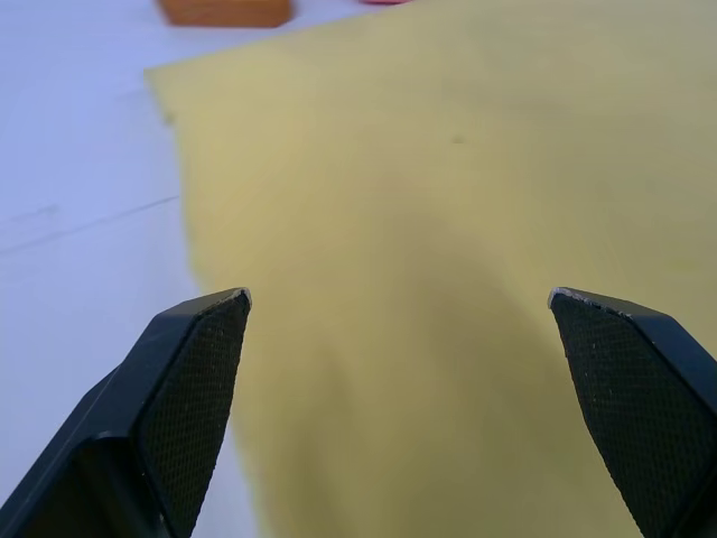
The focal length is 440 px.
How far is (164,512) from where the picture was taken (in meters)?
0.06

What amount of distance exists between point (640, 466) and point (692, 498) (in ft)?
0.04

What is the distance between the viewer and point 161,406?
0.06 meters

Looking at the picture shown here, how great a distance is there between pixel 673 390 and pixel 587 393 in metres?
0.02

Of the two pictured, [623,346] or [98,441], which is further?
[623,346]

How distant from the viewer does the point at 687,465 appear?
6.0 cm

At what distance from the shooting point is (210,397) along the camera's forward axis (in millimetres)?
77

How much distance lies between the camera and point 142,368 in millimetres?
63

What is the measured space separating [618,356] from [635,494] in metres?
0.02

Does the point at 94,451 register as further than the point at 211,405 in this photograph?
No

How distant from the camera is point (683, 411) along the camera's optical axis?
0.201 ft

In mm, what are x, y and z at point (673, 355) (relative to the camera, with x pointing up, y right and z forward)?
(-13, 46, 65)

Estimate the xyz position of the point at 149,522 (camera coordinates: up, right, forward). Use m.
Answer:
(-0.035, -0.029, 0.061)

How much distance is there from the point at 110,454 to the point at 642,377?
78 mm

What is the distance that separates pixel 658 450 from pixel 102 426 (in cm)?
7.8

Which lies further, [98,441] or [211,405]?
[211,405]

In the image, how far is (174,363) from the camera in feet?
0.21

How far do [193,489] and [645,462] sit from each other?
0.234 feet

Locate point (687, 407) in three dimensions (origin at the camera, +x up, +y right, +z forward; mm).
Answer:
(-19, 45, 60)

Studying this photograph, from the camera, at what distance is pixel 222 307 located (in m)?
0.09

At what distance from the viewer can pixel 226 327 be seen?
8.7 centimetres
